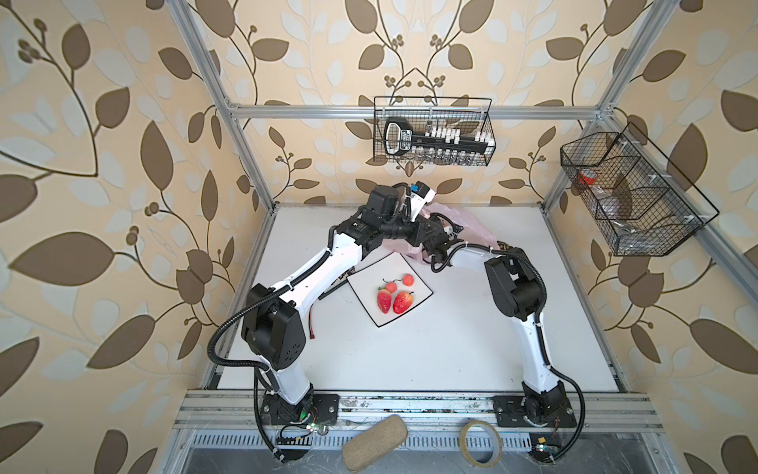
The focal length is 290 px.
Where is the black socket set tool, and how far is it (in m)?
(400, 138), 0.859 m
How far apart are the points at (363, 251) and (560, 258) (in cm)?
82.6
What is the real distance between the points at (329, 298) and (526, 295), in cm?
61.4
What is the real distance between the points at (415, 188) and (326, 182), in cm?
60.1
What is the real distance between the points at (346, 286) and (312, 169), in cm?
47.8
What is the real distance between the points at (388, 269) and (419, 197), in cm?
40.9
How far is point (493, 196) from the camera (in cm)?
122.7
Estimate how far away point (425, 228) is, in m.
0.68
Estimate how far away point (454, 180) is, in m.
1.18
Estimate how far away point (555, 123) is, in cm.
98.0
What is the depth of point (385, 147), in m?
0.89
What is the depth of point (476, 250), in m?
0.71
